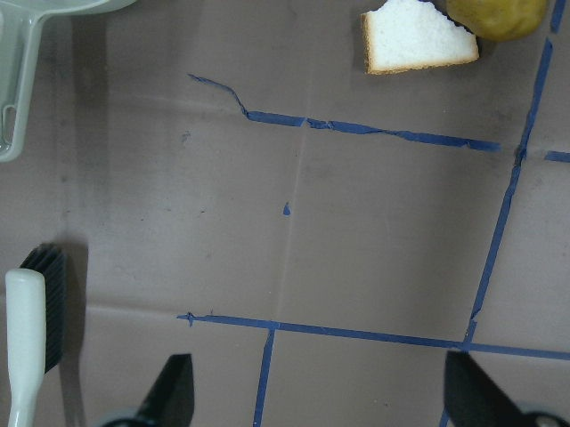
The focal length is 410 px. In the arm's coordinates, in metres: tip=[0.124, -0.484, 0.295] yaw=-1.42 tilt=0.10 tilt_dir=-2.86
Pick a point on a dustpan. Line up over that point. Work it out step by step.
Dustpan: at (22, 17)
Spot straight below the gripper: (294, 209)
Error right in the image: about -0.231 m
Error up in the image: about 0.188 m
Image right, in the arm's axes = (cos(yaw), sin(yaw)) = (cos(-1.42), sin(-1.42)) = (0.150, -0.989)
Image up, in the arm's axes = (-sin(yaw), cos(yaw)) = (0.989, 0.150)
Move = error right * image right + error up * image up = -0.231 * (0.150, -0.989) + 0.188 * (0.989, 0.150) = (0.151, 0.257) m
New position = tip + move = (0.124, -0.484) + (0.151, 0.257) = (0.275, -0.227) m
Length of the move = sqrt(0.151^2 + 0.257^2) = 0.298 m
Already lined up (within 0.02 m)? 0.298 >= 0.02, so no
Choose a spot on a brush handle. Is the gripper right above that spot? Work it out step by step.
Brush handle: at (24, 284)
Spot straight below the gripper: (294, 209)
Error right in the image: about -0.272 m
Error up in the image: about -0.058 m
Image right, in the arm's axes = (cos(yaw), sin(yaw)) = (cos(-1.42), sin(-1.42)) = (0.150, -0.989)
Image up, in the arm's axes = (-sin(yaw), cos(yaw)) = (0.989, 0.150)
Move = error right * image right + error up * image up = -0.272 * (0.150, -0.989) + (-0.058) * (0.989, 0.150) = (-0.098, 0.260) m
New position = tip + move = (0.124, -0.484) + (-0.098, 0.260) = (0.026, -0.224) m
Length of the move = sqrt((-0.098)^2 + 0.260^2) = 0.278 m
Lined up (within 0.02 m)? 0.278 >= 0.02, so no
